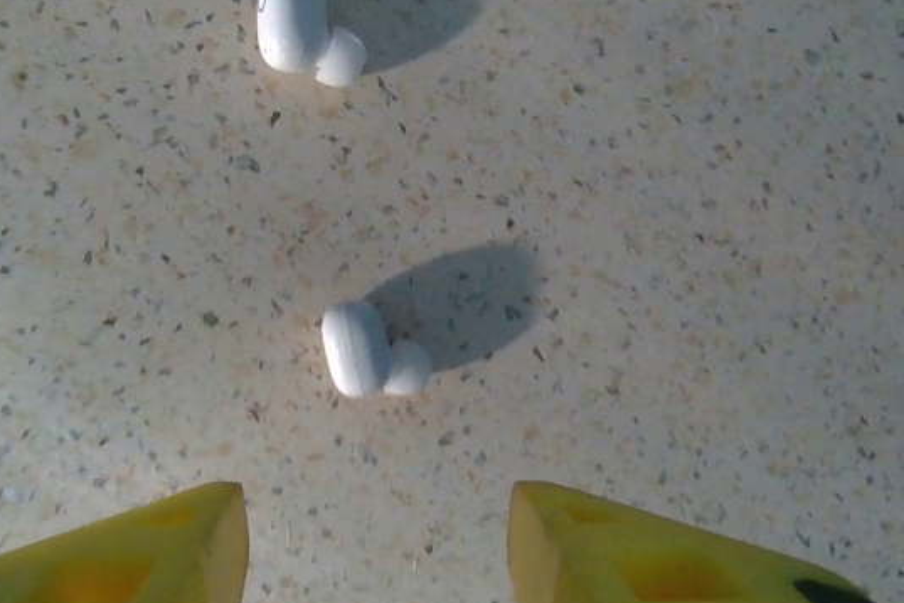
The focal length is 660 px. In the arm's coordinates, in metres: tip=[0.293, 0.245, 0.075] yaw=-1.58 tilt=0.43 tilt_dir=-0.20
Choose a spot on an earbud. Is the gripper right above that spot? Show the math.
Earbud: pixel (295, 41)
Spot straight below the gripper: (354, 406)
Offset right in the picture ≈ -0.012 m
Offset up in the picture ≈ 0.081 m
Picture right, in the arm's axes = (cos(yaw), sin(yaw)) = (cos(-1.58), sin(-1.58)) = (-0.009, -1.000)
Picture up, in the arm's axes = (-sin(yaw), cos(yaw)) = (1.000, -0.009)
Move = offset right * picture right + offset up * picture up = -0.012 * (-0.009, -1.000) + 0.081 * (1.000, -0.009) = (0.081, 0.011) m
New position = tip + move = (0.293, 0.245) + (0.081, 0.011) = (0.374, 0.256) m
Length of the move = sqrt(0.081^2 + 0.011^2) = 0.082 m
Lined up (within 0.02 m)? 0.082 >= 0.02, so no
